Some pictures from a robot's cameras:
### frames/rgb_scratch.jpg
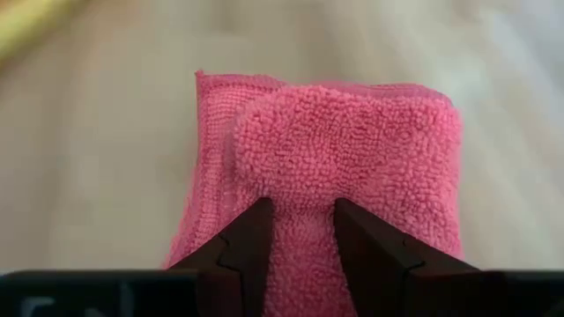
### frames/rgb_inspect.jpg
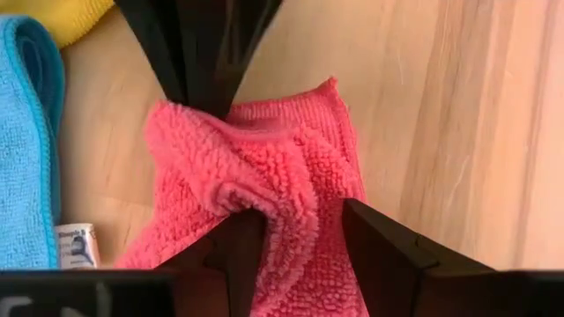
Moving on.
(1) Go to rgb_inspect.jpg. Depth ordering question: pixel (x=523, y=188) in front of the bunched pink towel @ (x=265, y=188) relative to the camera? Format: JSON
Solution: {"value": false}
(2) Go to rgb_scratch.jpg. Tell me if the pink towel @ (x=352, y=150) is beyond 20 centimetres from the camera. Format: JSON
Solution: {"value": false}
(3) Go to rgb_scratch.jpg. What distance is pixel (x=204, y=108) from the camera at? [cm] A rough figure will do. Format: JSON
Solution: {"value_cm": 12}
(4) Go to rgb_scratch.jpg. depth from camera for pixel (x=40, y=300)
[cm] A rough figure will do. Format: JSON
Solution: {"value_cm": 4}
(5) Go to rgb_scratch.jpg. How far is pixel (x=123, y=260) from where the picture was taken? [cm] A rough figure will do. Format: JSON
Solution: {"value_cm": 9}
